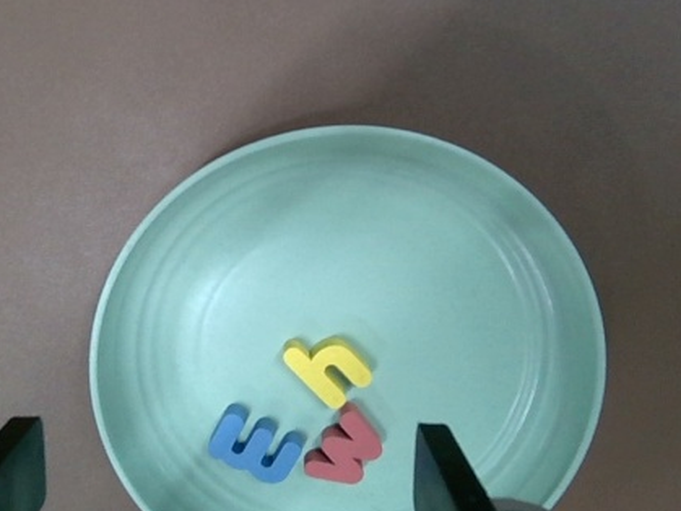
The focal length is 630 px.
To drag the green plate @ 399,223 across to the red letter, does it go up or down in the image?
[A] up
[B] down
B
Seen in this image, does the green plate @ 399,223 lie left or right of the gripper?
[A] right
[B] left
A
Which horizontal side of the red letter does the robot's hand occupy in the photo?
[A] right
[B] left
B
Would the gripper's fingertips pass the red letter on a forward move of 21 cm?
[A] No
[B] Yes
B
